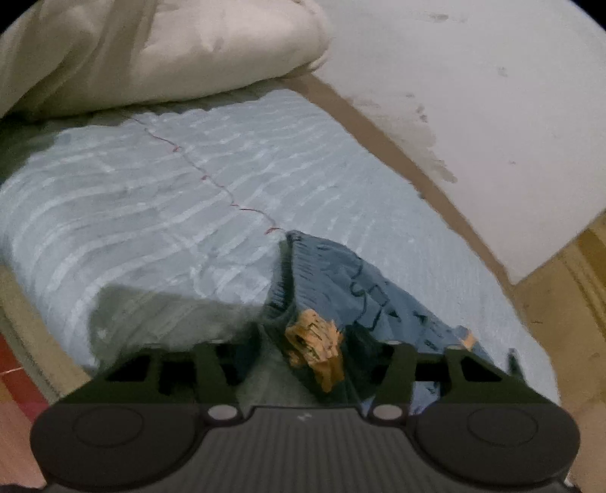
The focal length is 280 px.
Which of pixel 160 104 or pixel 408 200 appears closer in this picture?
pixel 160 104

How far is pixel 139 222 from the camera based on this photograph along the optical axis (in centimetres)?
14.3

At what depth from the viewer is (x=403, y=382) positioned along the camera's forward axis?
0.238ft

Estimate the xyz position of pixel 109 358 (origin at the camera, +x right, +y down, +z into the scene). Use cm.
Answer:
(-8.4, 4.1, 9.4)

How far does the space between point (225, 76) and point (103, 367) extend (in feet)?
1.047

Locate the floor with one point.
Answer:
(15, 383)

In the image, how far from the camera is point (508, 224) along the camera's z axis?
47.30 inches

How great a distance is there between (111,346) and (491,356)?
1.563ft

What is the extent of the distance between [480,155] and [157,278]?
1.452 metres

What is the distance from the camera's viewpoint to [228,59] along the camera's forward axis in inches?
9.42

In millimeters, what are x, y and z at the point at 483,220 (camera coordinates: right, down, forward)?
(936, -221, 1255)

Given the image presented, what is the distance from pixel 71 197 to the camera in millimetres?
111

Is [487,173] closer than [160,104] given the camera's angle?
No

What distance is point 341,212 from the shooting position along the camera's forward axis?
314mm

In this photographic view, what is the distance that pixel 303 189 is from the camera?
296 millimetres

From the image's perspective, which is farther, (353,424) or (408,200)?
(408,200)

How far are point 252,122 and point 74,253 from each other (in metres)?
0.294

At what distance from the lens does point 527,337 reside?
57.4cm
